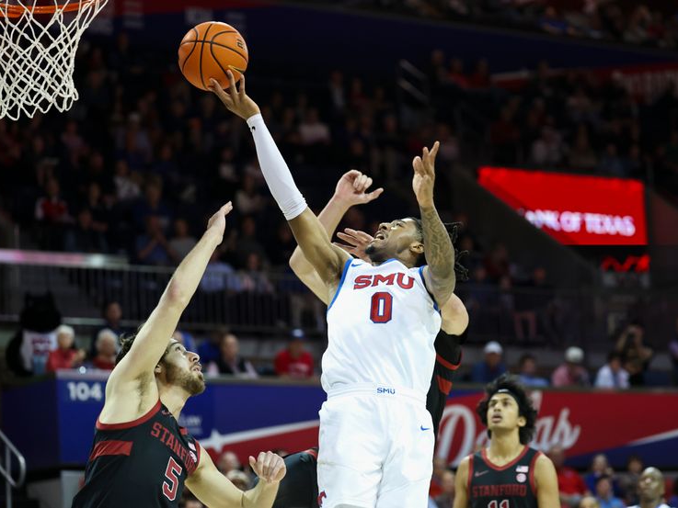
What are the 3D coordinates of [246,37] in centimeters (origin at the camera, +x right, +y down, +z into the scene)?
(-163, -380, 2290)

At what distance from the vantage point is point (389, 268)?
22.4 feet

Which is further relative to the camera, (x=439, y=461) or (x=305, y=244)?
(x=439, y=461)

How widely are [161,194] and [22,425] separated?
487cm

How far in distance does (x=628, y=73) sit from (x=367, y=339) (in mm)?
20998

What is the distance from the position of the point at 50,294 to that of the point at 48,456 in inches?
71.9

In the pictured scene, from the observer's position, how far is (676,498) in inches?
622

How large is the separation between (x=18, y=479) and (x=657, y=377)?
30.1 ft

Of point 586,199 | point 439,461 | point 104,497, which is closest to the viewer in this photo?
point 104,497

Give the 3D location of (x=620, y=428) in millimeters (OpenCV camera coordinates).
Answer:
(3679, 2284, 17067)

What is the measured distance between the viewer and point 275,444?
1486cm

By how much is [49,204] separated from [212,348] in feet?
10.0

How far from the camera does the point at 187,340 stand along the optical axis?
48.4 ft

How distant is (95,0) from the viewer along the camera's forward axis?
8529mm

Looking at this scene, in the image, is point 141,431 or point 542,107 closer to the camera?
point 141,431

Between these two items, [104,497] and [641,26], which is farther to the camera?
[641,26]

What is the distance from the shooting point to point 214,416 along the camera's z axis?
572 inches

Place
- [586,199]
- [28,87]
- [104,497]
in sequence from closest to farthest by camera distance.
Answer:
[104,497], [28,87], [586,199]

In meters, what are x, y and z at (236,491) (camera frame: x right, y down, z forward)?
(-0.50, 1.17, 6.41)

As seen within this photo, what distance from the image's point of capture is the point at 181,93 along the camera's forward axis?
2013cm

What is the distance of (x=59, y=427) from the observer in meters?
13.5

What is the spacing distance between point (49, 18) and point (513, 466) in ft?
14.7

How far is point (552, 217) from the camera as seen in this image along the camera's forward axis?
73.6ft
